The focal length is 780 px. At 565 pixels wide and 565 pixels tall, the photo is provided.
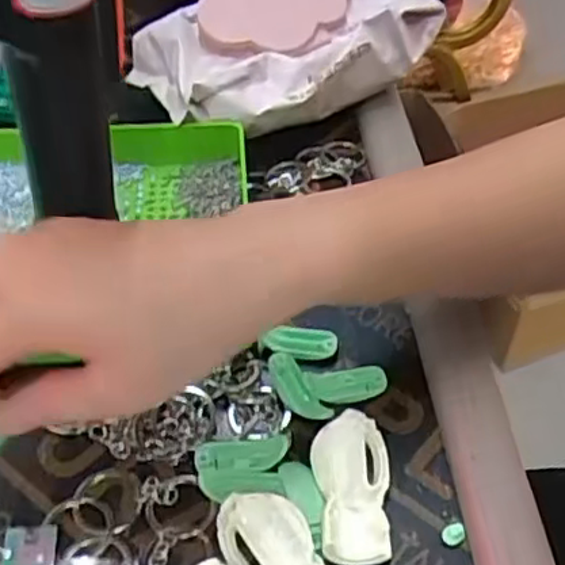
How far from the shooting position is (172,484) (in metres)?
0.344

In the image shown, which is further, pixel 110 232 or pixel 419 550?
pixel 419 550

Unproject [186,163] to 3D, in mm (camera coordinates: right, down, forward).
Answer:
(-57, -71, 473)

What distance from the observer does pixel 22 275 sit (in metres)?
0.278

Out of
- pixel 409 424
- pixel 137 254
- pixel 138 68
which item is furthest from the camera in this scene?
pixel 138 68

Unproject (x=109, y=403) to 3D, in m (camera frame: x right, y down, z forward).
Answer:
(-0.061, 0.043, 0.282)

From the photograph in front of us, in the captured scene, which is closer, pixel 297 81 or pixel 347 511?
pixel 347 511

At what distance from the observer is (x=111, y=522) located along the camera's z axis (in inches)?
13.22

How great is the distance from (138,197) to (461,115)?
35.60 inches

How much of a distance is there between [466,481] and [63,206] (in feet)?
0.685

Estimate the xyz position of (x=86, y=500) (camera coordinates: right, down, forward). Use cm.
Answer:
(-8.4, 9.4, 34.2)

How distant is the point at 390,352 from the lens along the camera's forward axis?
0.401 meters

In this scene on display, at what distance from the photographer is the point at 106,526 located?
33.5 centimetres

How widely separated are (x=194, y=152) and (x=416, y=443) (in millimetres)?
221

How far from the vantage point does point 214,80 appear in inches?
17.84

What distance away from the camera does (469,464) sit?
1.134ft

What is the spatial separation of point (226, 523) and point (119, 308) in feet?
0.364

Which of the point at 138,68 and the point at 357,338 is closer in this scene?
the point at 357,338

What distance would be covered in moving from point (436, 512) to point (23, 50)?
9.59 inches

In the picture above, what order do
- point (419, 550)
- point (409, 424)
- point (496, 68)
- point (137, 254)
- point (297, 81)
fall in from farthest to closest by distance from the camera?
1. point (496, 68)
2. point (297, 81)
3. point (409, 424)
4. point (419, 550)
5. point (137, 254)

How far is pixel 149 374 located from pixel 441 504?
0.146 metres

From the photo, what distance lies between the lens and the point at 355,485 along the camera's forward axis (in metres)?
0.338

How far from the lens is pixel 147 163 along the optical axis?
0.473m
